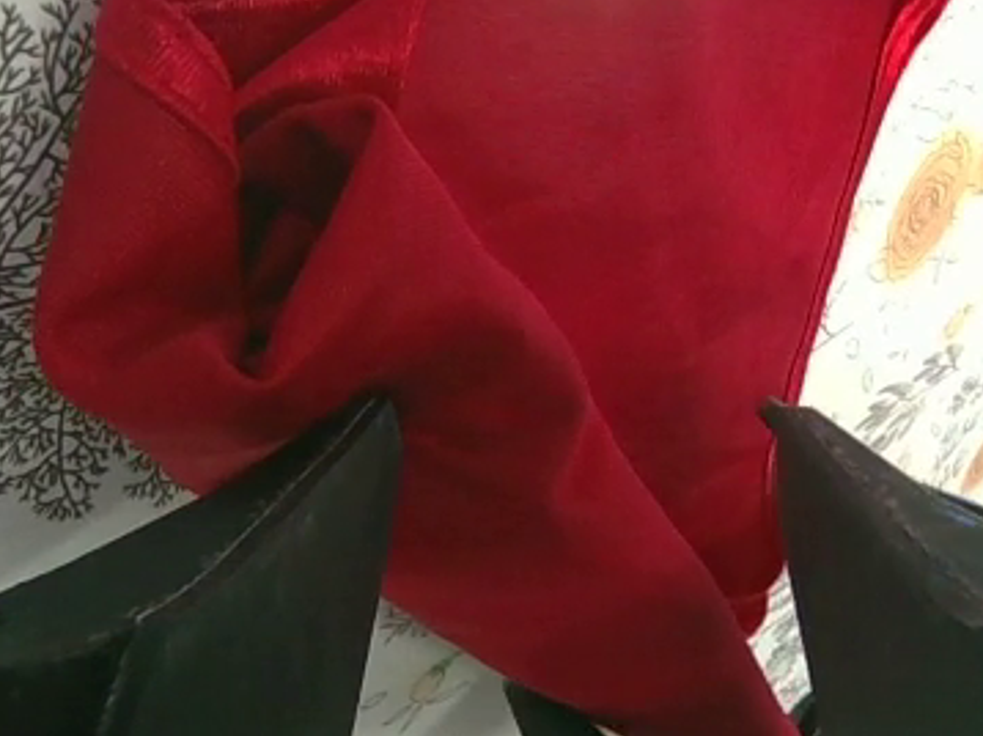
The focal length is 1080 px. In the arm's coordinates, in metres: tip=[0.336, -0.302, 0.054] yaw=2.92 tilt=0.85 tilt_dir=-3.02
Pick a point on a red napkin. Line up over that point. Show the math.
Red napkin: at (506, 174)
Where the gripper would land: (495, 370)
Gap right in the picture: about 0.018 m
Gap up in the picture: about 0.018 m
Picture right, in the arm's axes = (cos(yaw), sin(yaw)) = (cos(2.92), sin(2.92)) = (-0.976, 0.220)
Picture up, in the arm's axes = (-sin(yaw), cos(yaw)) = (-0.220, -0.976)
Move = gap right * picture right + gap up * picture up = 0.018 * (-0.976, 0.220) + 0.018 * (-0.220, -0.976) = (-0.022, -0.014) m
Target = tip + move = (0.336, -0.302) + (-0.022, -0.014) = (0.314, -0.316) m
Distance to move = sqrt((-0.022)^2 + (-0.014)^2) = 0.026 m
Lined up before moving (within 0.02 m)? 0.026 >= 0.02, so no
